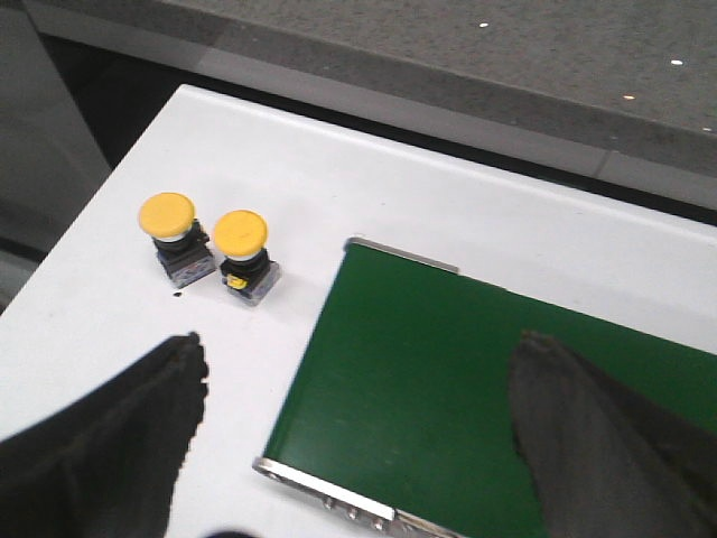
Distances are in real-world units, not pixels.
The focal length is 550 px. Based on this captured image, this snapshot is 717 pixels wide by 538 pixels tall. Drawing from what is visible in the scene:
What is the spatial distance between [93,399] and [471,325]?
0.290 m

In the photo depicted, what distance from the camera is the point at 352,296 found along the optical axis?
0.359 meters

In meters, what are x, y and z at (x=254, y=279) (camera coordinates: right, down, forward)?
(-0.077, 0.026, 0.404)

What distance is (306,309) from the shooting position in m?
0.427

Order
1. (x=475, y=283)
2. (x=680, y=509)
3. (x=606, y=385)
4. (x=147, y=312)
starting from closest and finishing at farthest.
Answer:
(x=680, y=509), (x=606, y=385), (x=475, y=283), (x=147, y=312)

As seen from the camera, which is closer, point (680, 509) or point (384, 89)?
point (680, 509)

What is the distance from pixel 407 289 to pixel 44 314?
276 mm

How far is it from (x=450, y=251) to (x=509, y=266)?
4.8cm

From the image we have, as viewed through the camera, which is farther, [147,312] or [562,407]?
[147,312]

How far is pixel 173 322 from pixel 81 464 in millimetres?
364

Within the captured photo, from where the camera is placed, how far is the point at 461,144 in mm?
520

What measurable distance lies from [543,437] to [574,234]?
1.314 feet

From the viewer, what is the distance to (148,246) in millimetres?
456

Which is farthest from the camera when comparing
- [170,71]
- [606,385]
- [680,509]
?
[170,71]

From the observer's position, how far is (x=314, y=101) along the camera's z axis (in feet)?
1.771

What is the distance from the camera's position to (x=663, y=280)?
44.6 centimetres

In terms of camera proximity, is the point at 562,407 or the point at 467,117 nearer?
the point at 562,407

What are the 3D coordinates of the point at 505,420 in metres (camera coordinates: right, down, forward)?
(0.084, 0.102, 0.317)

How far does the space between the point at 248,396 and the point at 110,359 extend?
105mm

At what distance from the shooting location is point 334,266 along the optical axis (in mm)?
449

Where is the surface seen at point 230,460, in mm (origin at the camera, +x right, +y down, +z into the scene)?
(-86, 143, 366)

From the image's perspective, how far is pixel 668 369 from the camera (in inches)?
13.17

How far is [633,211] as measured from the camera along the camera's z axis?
48.5 cm
